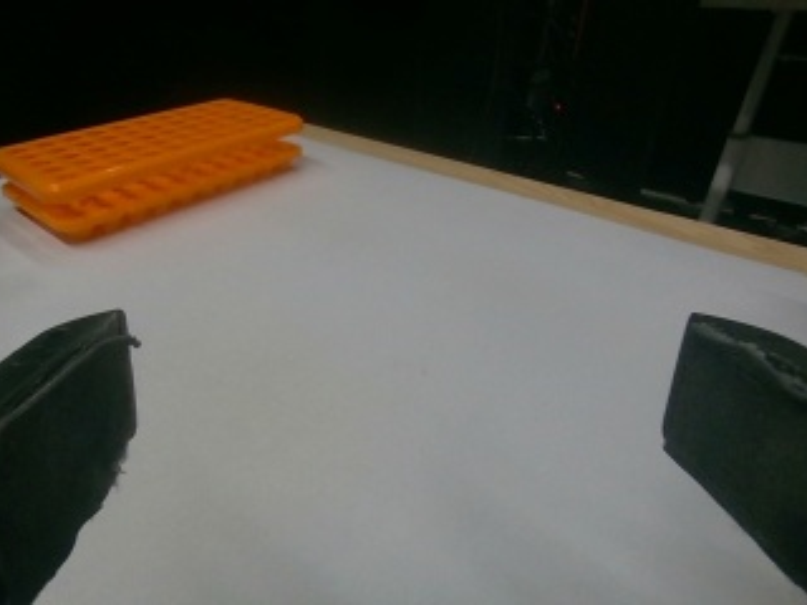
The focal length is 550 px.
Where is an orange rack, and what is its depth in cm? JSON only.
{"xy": [99, 177], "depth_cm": 39.0}
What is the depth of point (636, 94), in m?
1.585
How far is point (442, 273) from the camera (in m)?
0.359
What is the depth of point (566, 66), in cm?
186.9
